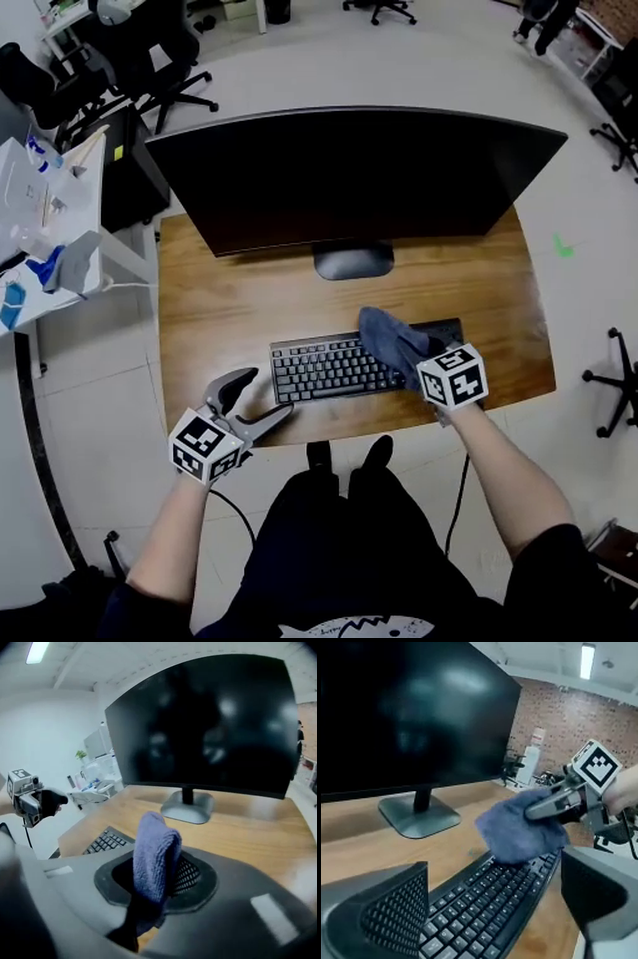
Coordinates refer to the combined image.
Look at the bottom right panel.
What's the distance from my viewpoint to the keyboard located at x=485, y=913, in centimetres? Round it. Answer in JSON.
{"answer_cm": 25}
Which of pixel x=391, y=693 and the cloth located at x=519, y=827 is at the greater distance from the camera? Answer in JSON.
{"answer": "cloth located at x=519, y=827"}
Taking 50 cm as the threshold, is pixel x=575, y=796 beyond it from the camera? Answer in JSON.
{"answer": false}
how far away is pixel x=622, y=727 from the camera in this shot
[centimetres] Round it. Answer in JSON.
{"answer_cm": 294}
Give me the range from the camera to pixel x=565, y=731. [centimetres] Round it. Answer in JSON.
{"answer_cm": 355}
